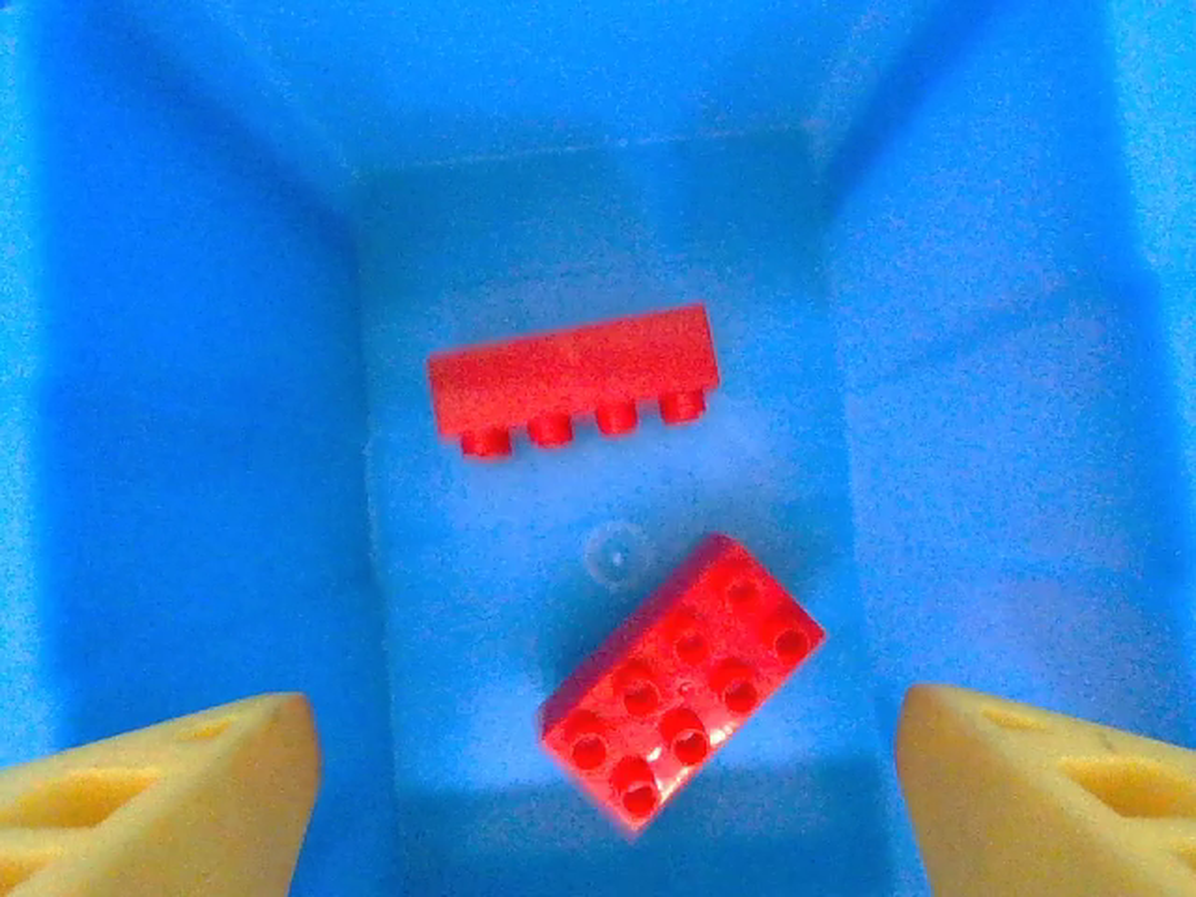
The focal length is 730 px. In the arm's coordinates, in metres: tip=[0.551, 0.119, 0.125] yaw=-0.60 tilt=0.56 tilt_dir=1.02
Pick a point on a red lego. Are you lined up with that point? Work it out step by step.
Red lego: pixel (679, 677)
Where the gripper would land: (618, 644)
Gap right in the image: about 0.013 m
Gap up in the image: about -0.007 m
Image right, in the arm's axes = (cos(yaw), sin(yaw)) = (cos(-0.60), sin(-0.60)) = (0.825, -0.565)
Image up, in the arm's axes = (-sin(yaw), cos(yaw)) = (0.565, 0.825)
Move = gap right * image right + gap up * image up = 0.013 * (0.825, -0.565) + (-0.007) * (0.565, 0.825) = (0.007, -0.013) m
Target = tip + move = (0.551, 0.119) + (0.007, -0.013) = (0.558, 0.106) m
Distance to move = sqrt(0.007^2 + (-0.013)^2) = 0.015 m
Lined up (within 0.02 m)? 0.015 < 0.02, so yes
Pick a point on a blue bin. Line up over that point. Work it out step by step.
Blue bin: pixel (924, 206)
Where the gripper would land: (618, 644)
Gap right in the image: about 0.061 m
Gap up in the image: about 0.086 m
Image right, in the arm's axes = (cos(yaw), sin(yaw)) = (cos(-0.60), sin(-0.60)) = (0.825, -0.565)
Image up, in the arm's axes = (-sin(yaw), cos(yaw)) = (0.565, 0.825)
Move = gap right * image right + gap up * image up = 0.061 * (0.825, -0.565) + 0.086 * (0.565, 0.825) = (0.099, 0.036) m
Target = tip + move = (0.551, 0.119) + (0.099, 0.036) = (0.650, 0.155) m
Distance to move = sqrt(0.099^2 + 0.036^2) = 0.105 m
Lined up already (within 0.02 m)? 0.105 >= 0.02, so no
